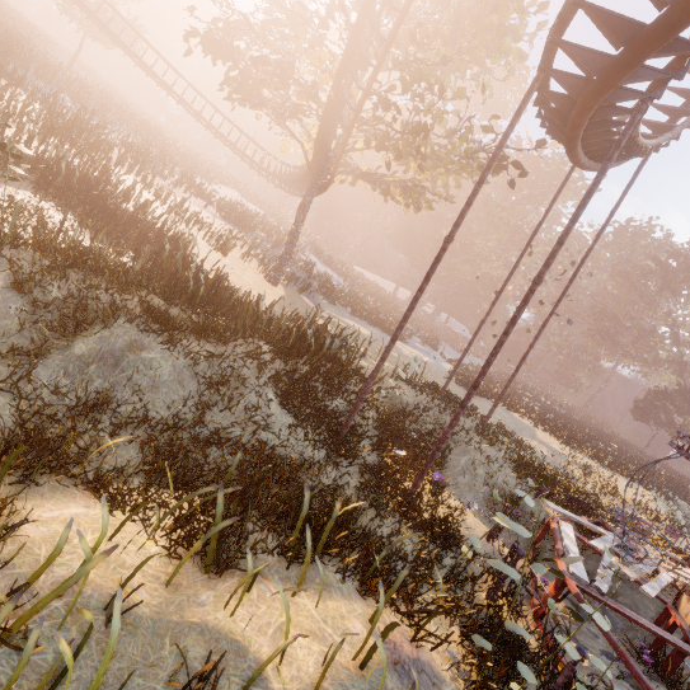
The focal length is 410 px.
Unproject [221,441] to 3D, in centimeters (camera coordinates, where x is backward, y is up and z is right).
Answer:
(-753, -177, -227)

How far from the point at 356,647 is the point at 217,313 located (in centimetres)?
874

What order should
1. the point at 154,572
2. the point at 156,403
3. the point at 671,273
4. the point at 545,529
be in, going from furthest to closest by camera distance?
the point at 671,273, the point at 545,529, the point at 156,403, the point at 154,572

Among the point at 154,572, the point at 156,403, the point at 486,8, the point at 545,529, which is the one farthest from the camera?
the point at 486,8

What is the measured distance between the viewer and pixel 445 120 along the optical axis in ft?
70.0

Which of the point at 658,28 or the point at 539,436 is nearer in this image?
the point at 658,28

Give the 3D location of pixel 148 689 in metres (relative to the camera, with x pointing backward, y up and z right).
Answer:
(-3.68, -3.05, -1.75)

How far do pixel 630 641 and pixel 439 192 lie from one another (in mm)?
24167

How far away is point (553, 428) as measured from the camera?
87.7ft

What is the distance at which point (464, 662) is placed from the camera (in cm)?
578

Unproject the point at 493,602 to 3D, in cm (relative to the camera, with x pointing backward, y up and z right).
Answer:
(-768, -477, 275)

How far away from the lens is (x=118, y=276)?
29.9 ft

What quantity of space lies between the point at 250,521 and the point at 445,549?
4388mm

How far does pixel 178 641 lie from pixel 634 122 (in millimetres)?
11185

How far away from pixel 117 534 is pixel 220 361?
4562 mm

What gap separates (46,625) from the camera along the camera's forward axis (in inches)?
141

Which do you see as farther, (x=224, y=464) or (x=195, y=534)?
(x=224, y=464)

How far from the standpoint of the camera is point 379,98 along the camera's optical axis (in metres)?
15.8

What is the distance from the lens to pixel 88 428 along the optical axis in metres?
6.64

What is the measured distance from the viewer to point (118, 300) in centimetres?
831

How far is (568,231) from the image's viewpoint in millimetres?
8367

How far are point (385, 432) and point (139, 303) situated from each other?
7295mm

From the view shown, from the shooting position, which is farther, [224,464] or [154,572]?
[224,464]
